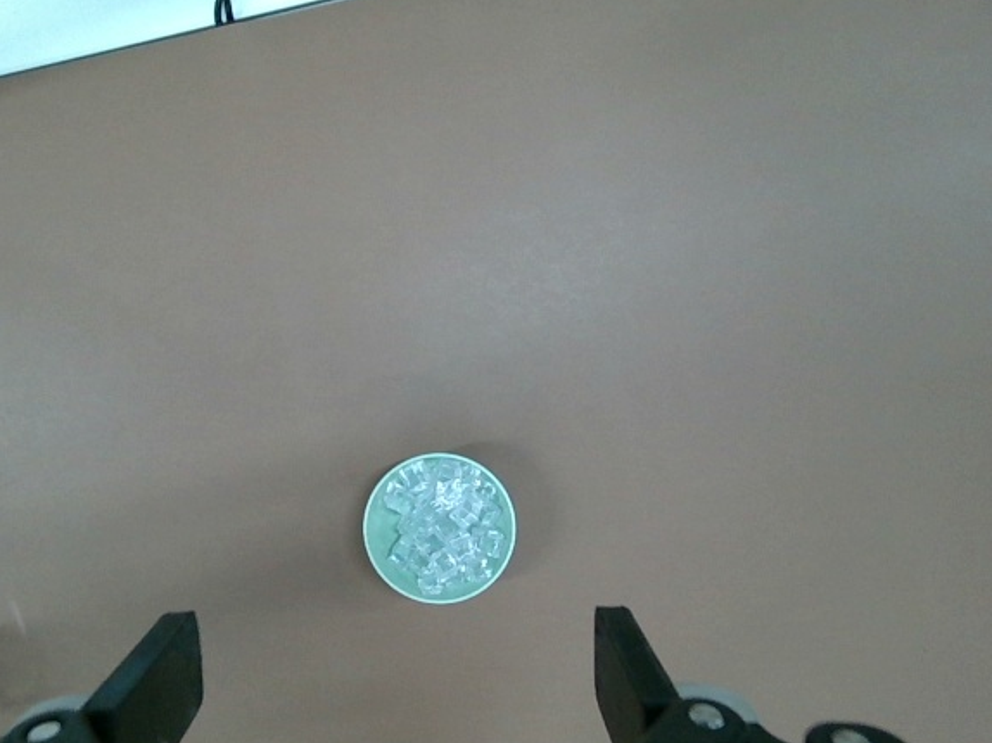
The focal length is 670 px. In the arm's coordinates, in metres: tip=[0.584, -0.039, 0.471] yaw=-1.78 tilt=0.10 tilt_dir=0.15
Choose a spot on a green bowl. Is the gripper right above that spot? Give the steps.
Green bowl: at (379, 522)
Going straight down, the gripper lands at: (445, 429)
Offset right in the image: about -0.059 m
Offset up in the image: about -0.079 m
Image right, in the arm's axes = (cos(yaw), sin(yaw)) = (cos(-1.78), sin(-1.78)) = (-0.208, -0.978)
Image up, in the arm's axes = (-sin(yaw), cos(yaw)) = (0.978, -0.208)
Move = offset right * image right + offset up * image up = -0.059 * (-0.208, -0.978) + (-0.079) * (0.978, -0.208) = (-0.065, 0.074) m
Target = tip + move = (0.584, -0.039) + (-0.065, 0.074) = (0.519, 0.035) m
Length of the move = sqrt((-0.065)^2 + 0.074^2) = 0.098 m
Lined up (within 0.02 m)? 0.098 >= 0.02, so no
